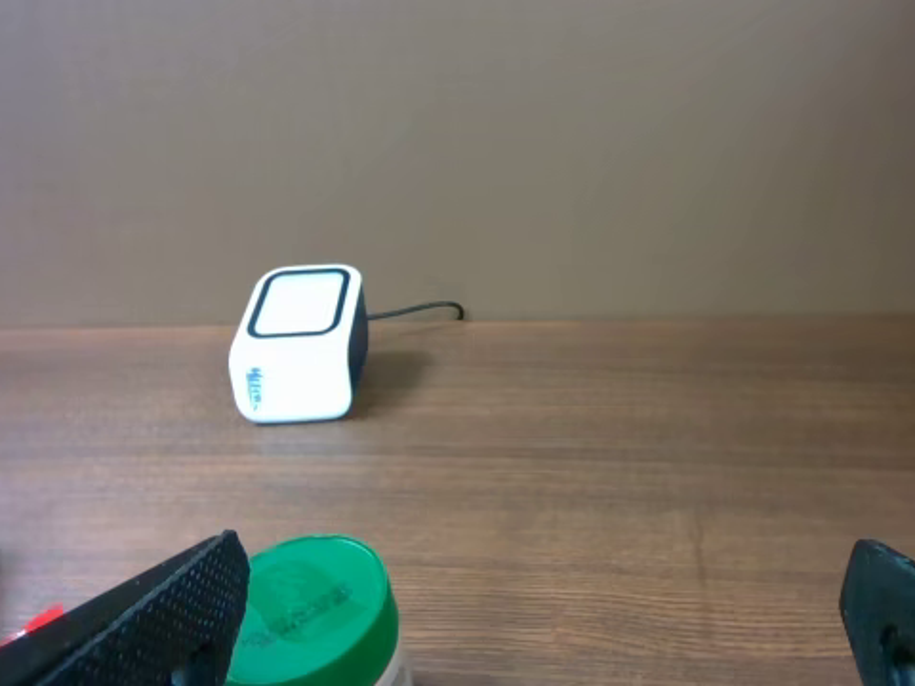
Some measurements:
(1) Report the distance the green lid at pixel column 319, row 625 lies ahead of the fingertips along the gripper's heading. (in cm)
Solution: Around 7.4 cm.
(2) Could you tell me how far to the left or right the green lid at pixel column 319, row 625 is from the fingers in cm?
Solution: Left 7.6 cm.
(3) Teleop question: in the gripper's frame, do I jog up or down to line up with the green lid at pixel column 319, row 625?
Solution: Down.
